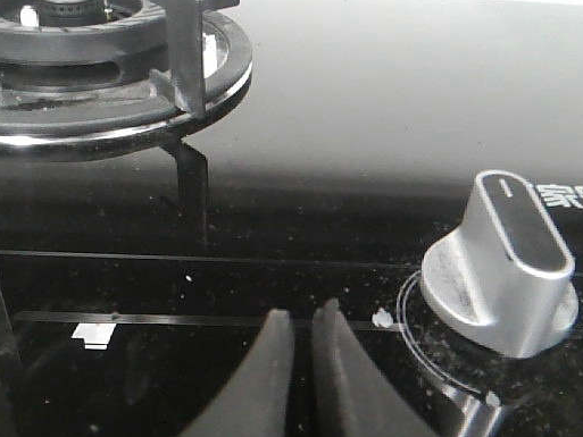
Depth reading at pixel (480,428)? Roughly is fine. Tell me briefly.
I'd estimate 0.14 metres.
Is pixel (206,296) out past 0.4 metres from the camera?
No.
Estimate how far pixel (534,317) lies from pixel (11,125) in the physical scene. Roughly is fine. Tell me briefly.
They're about 0.20 metres apart.
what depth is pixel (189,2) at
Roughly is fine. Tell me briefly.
It's about 0.20 metres away.
